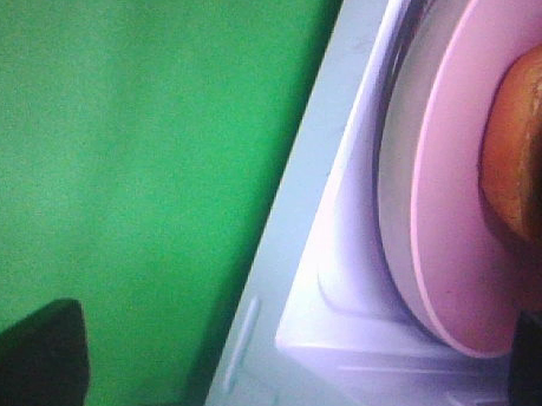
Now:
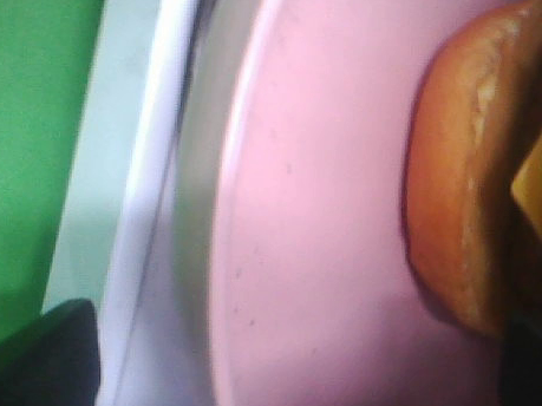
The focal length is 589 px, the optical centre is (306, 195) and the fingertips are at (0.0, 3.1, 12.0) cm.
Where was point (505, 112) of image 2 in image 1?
out of view
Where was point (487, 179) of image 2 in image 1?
[536, 136]
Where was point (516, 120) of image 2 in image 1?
out of view
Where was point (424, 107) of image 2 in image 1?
[503, 92]
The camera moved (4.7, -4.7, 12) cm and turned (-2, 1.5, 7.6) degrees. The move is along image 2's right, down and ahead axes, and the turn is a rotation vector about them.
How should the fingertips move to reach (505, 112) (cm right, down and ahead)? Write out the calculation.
Match in image 1: out of view, so can't triangulate
Estimated depth ≈ 16.3 cm
Right of the camera = (x - centre x) × depth / focal length = (505 - 306) × 16.3 / 589 = 5.5 cm
Down from the camera = (y - centre y) × depth / focal length = (112 - 195) × 16.3 / 589 = -2.3 cm
Offset = (right, down, depth) - fingertips = (5.5, -2.3, 16.3) - (0.0, 3.1, 12.0) = (5.5, -5.4, 4.3) cm
Between the fingers? no
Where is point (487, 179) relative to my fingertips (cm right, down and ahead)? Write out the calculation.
Match in image 1: (536, 136)
Lens distortion: small
Corrected for the turn = (536, 136) rotated by (2, -1.5, -7.6) degrees = (508, 87)
Parallax in y = 87 - 179 = -92 px
Pixels from centre = 87 - 195 = -108 px
Depth = (focal length × move down - pixels from centre × move ahead) / parallax = (589 × (-4.7) - (-108) × 12) / (-92) = (-2768.3 - (-1296)) / (-92) = -1472.3 / (-92) = 16.0 cm
Right of the camera = (x - centre x) × depth / focal length = (487 - 306) × 16.0 / 589 = 4.9 cm
Down from the camera = (y - centre y) × depth / focal length = (179 - 195) × 16.0 / 589 = -0.4 cm
Offset = (right, down, depth) - fingertips = (4.9, -0.4, 16.0) - (0.0, 3.1, 12.0) = (4.9, -3.5, 4.0) cm
Between the fingers? no
